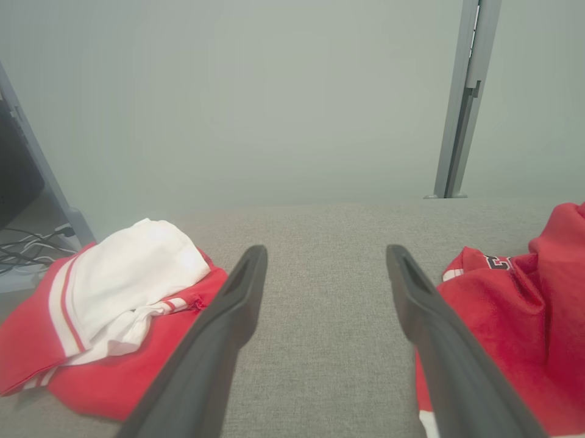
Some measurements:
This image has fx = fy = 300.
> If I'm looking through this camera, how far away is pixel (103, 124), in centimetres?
Pixel (103, 124) sits about 73.5 centimetres away.
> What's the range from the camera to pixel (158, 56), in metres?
The camera is 0.650 metres from pixel (158, 56).
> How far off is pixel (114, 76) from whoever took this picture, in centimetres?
Pixel (114, 76) sits about 67.9 centimetres away.
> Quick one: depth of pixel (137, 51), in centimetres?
The depth is 65.0 centimetres.
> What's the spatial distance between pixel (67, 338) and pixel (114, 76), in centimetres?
Straight line: 62.1 centimetres.
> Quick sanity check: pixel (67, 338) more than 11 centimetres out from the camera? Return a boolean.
True
